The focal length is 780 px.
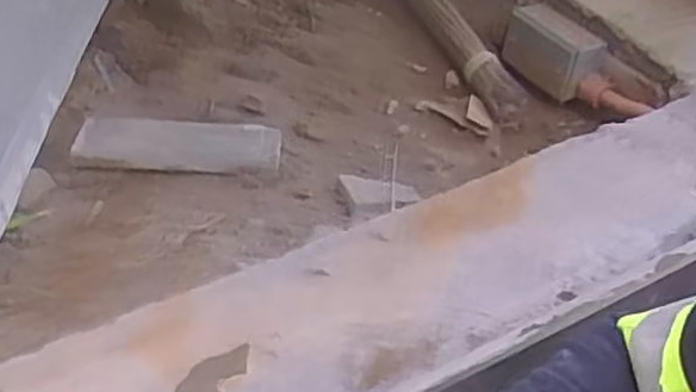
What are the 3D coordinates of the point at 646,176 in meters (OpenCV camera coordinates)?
(0.285, -0.018, 0.748)

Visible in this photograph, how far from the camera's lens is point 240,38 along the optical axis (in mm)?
977

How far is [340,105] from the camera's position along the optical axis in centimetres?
94.3

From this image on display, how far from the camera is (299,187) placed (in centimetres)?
78.6

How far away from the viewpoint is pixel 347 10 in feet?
3.540

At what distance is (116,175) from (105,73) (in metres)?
0.171

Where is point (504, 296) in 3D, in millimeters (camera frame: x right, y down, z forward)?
(125, 80, 624)

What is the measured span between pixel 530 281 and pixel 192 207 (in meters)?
0.327

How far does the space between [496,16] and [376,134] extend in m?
0.303

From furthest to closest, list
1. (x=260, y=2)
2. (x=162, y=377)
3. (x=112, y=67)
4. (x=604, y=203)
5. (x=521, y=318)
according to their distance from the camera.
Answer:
(x=260, y=2) → (x=112, y=67) → (x=604, y=203) → (x=521, y=318) → (x=162, y=377)

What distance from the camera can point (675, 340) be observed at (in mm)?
376

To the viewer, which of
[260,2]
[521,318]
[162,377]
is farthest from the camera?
[260,2]

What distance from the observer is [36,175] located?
2.490 ft

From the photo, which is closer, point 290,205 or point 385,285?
point 385,285

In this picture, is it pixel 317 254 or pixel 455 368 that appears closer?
pixel 455 368

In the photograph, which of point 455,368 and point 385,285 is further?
point 385,285

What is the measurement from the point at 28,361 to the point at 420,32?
686mm

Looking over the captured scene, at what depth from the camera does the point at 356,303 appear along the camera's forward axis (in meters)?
0.600

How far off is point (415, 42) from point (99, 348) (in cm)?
62.9

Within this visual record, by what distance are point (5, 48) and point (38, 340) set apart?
0.834ft

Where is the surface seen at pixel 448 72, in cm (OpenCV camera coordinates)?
(13.1, -16.1, 101.6)

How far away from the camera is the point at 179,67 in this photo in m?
0.933

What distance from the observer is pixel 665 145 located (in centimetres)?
78.4
